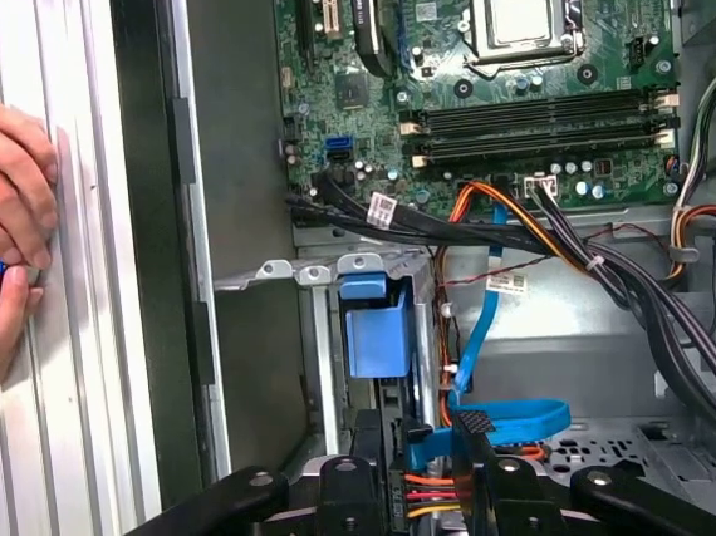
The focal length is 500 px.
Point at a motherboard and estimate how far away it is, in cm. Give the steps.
Position in the image: (449, 59)
Edge pixels: (280, 74), (675, 74)
Span in the image = 675 − 280 = 395 px
Actual span ≈ 24.6 cm
Distance = focal length × actual span / span in the image = 500 × 24.6 / 395 = 31.1 cm
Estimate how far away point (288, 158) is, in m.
0.33
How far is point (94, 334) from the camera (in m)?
0.39
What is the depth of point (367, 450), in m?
0.12
